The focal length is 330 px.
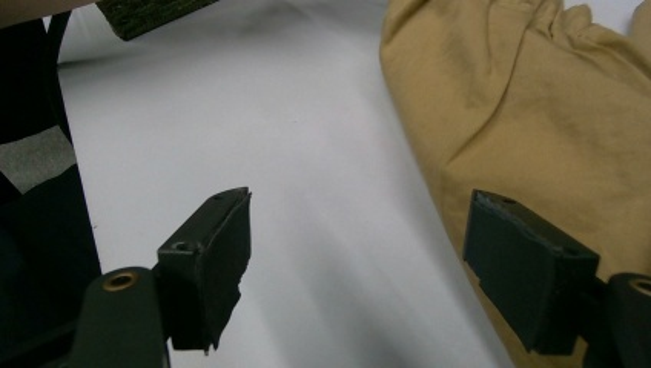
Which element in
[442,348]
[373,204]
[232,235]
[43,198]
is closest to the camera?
[232,235]

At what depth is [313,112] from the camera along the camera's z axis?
0.216m

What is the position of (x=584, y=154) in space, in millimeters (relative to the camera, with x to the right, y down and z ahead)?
(131, -15, 168)

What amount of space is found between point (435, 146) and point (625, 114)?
102mm

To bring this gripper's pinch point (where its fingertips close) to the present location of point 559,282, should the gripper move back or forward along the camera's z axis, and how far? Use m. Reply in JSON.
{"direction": "back", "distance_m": 0.046}

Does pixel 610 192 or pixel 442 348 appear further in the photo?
pixel 610 192

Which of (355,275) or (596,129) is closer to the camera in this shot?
(355,275)

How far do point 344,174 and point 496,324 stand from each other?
0.098 meters

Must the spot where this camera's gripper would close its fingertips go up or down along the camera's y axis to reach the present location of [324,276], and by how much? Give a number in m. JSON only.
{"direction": "down", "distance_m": 0.035}

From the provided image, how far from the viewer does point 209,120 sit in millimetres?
229

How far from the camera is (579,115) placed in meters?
0.180

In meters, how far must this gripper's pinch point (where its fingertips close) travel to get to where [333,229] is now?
0.054

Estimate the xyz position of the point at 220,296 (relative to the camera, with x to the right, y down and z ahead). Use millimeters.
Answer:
(-23, 25, 74)

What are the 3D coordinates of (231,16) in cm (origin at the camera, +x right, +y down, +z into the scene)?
(-8.9, -15.9, 31.5)

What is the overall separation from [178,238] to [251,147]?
5.56 inches

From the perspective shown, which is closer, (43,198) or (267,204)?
(267,204)

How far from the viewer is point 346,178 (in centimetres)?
18.1

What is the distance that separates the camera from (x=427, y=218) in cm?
15.9

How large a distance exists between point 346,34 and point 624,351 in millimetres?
259

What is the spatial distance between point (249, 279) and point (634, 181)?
0.607ft

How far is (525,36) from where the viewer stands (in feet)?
0.715

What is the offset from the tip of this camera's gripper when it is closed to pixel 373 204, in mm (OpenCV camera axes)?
(16, 4, 56)

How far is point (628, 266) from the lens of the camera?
120 mm

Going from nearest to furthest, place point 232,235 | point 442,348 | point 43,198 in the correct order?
point 232,235, point 442,348, point 43,198

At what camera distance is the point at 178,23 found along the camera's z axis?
323 millimetres

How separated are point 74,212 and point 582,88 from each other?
384 millimetres

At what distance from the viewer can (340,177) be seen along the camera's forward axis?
7.17 inches
